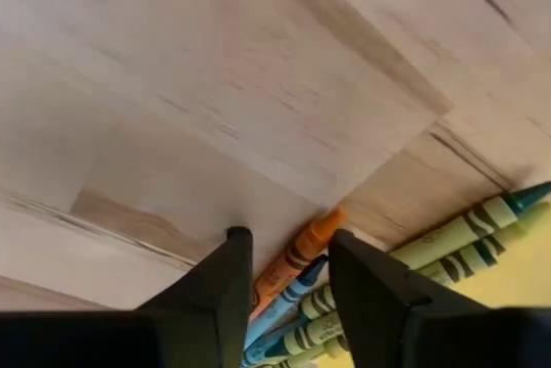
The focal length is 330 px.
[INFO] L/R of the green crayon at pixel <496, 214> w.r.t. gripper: Right
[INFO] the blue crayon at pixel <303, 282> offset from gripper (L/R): Right 3 millimeters
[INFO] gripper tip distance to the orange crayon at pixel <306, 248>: 8 millimeters
